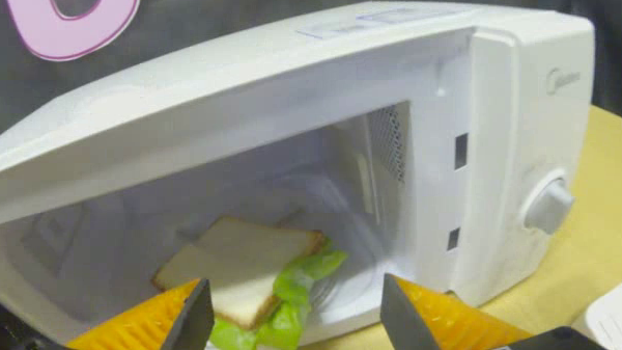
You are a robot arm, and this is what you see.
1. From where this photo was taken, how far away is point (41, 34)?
Around 38.2 cm.
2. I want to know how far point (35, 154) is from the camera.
It's 10.9 cm away.
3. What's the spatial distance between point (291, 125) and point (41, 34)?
Around 57.1 cm.
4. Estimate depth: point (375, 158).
Roughly 23.9 cm.
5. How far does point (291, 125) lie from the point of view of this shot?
Roughly 13.5 cm.
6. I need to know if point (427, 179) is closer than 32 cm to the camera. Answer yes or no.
Yes.
